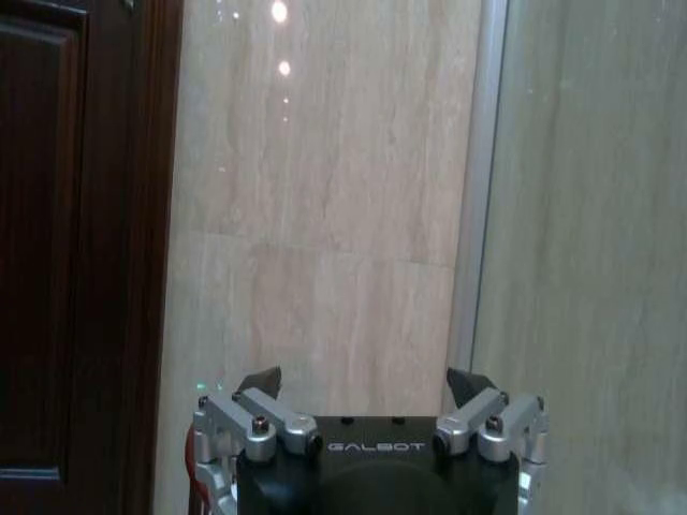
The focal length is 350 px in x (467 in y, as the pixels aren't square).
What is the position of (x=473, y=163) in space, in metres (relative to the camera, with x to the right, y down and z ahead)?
(0.211, -0.129, 0.579)

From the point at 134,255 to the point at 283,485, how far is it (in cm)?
50.2

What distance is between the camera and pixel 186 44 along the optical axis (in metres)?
0.527

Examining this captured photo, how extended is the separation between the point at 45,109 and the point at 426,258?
0.683 m

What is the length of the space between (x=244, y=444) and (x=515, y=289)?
22.81 inches

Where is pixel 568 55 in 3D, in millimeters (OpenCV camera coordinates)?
(380, -273, 592)

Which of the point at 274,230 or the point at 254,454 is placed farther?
the point at 274,230

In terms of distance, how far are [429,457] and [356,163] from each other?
0.484m

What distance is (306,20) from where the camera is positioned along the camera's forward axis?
55.2cm

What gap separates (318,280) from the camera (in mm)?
569

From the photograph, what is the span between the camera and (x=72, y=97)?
594 mm

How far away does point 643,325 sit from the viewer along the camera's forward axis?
0.647 m

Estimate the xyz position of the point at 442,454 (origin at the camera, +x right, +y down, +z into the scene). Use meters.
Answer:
(0.034, 0.050, 0.123)

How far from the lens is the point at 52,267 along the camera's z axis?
605 millimetres

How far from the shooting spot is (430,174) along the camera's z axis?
0.593m

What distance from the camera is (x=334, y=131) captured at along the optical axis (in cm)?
56.6

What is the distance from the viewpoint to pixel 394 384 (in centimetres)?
59.4

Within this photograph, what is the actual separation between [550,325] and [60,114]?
0.898m

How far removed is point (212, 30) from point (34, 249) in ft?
1.401

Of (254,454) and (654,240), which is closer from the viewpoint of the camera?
(254,454)

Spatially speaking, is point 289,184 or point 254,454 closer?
point 254,454
